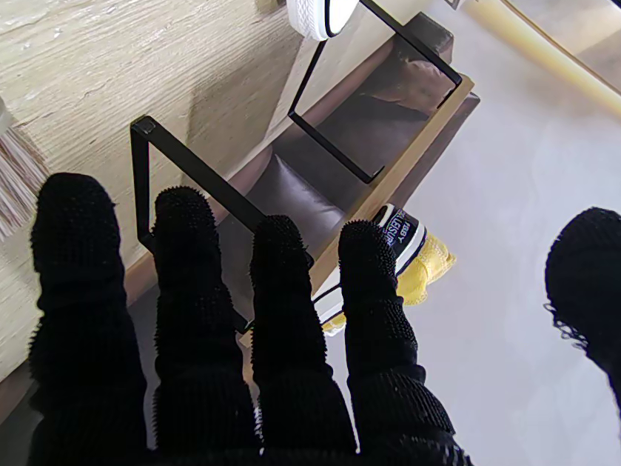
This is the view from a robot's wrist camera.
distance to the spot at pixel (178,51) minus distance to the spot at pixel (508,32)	-60.1 centimetres
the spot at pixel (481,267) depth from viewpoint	59.4 centimetres
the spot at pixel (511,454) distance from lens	49.9 centimetres
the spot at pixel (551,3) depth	91.9 centimetres
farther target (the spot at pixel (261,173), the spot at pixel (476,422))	The spot at pixel (261,173)
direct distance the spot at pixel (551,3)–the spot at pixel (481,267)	70.6 centimetres
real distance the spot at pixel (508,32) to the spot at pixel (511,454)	77.9 centimetres
